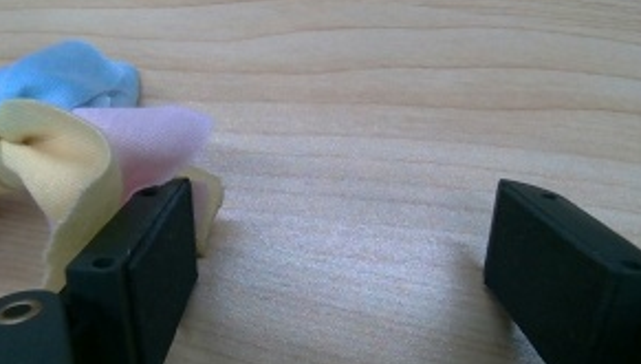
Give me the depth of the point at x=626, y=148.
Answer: 12.4 cm
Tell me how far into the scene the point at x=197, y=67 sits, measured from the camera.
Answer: 13.5 cm
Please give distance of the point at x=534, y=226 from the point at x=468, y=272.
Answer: 2.9 cm
